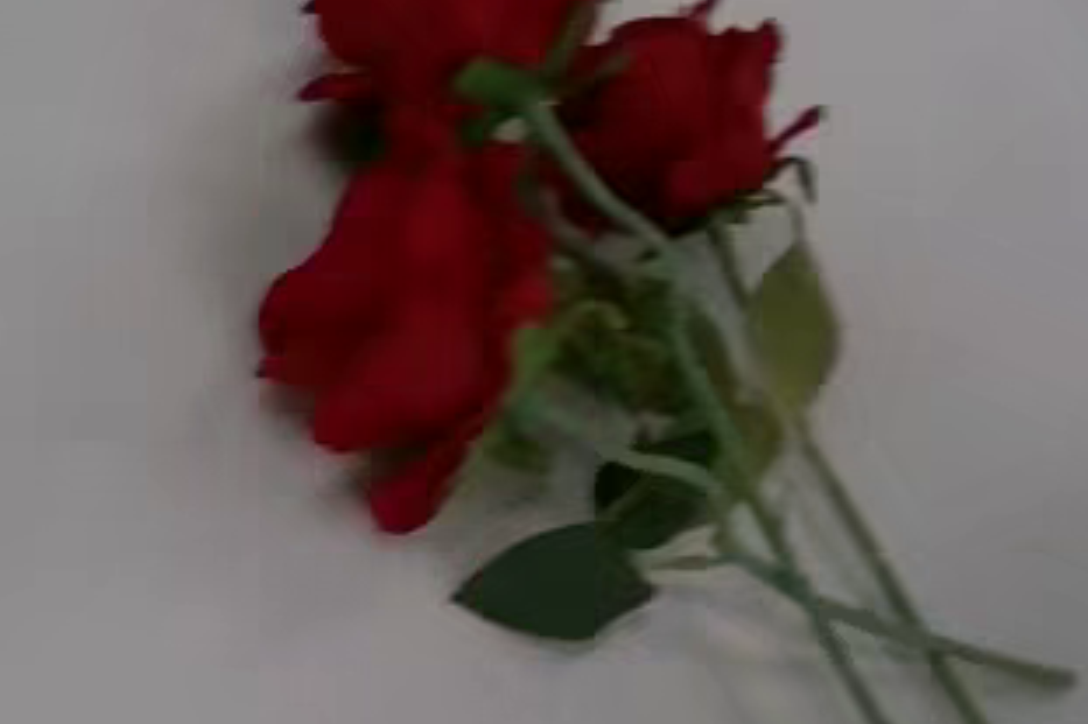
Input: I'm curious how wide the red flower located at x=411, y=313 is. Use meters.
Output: about 0.053 metres
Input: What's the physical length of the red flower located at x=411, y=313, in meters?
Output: about 0.085 metres
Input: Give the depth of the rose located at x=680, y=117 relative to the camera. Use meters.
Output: about 0.399 metres
